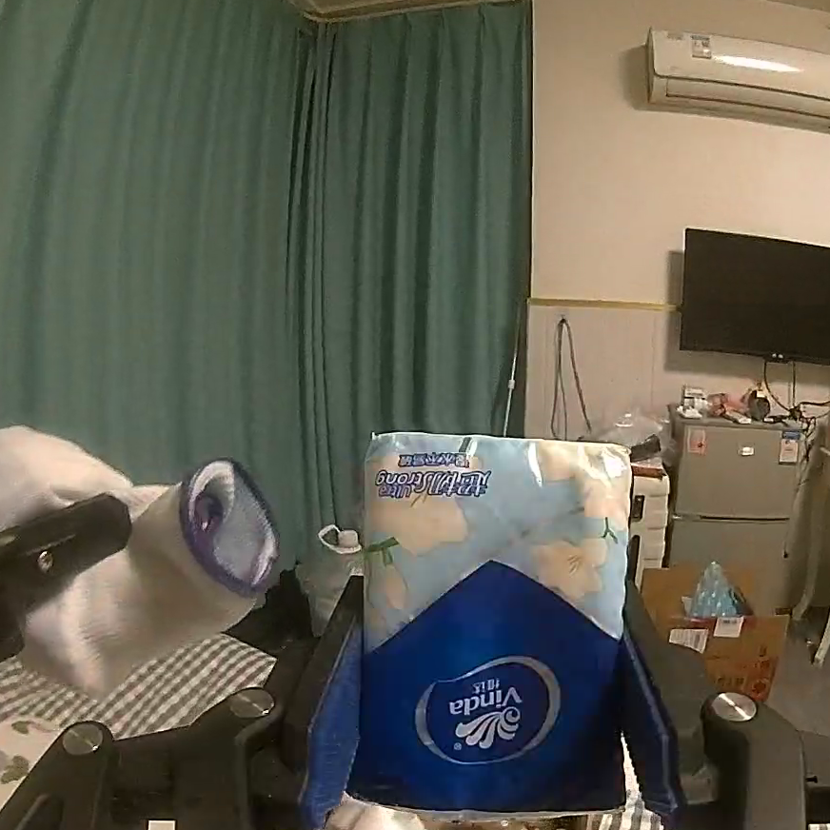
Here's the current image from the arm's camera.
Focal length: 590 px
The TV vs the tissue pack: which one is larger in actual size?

the TV

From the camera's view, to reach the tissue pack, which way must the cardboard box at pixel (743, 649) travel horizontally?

left

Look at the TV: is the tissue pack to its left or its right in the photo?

left

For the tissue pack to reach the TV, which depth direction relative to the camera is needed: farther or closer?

farther

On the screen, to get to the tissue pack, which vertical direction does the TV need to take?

down

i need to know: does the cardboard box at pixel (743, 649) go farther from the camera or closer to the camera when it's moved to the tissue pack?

closer

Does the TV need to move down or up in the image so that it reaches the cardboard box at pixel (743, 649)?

down

